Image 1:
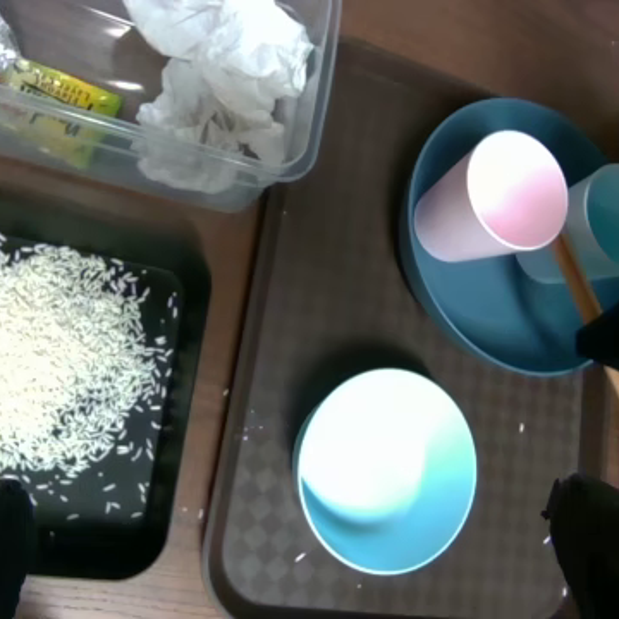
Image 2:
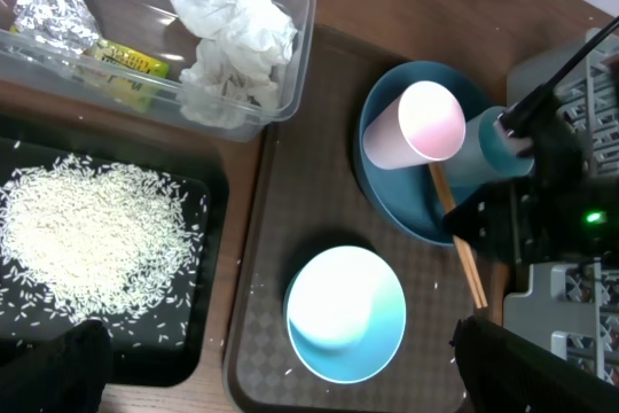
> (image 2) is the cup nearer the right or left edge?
right
